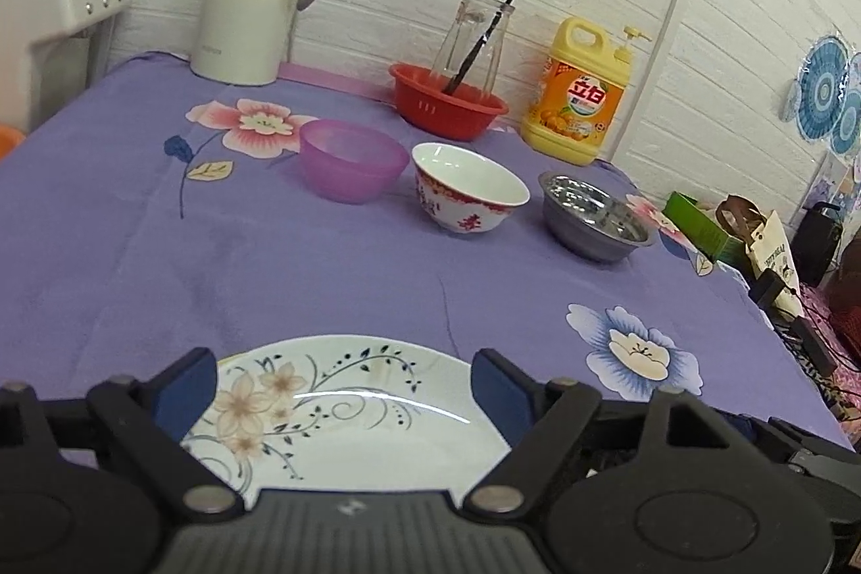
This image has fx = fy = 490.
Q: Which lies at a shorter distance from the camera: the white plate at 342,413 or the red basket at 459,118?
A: white plate
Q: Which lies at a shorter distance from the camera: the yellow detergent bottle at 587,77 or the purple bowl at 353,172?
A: purple bowl
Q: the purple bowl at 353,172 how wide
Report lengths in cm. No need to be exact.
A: 9
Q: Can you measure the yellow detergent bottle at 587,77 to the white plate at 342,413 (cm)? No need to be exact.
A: 70
